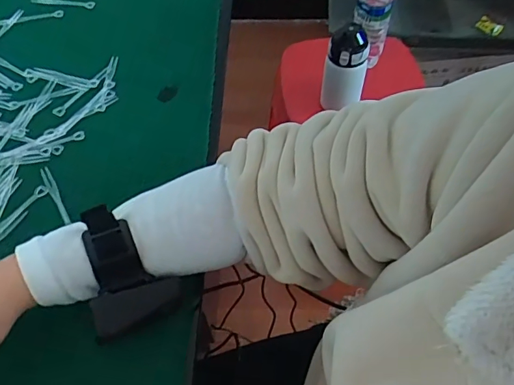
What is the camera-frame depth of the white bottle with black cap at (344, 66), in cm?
85.9
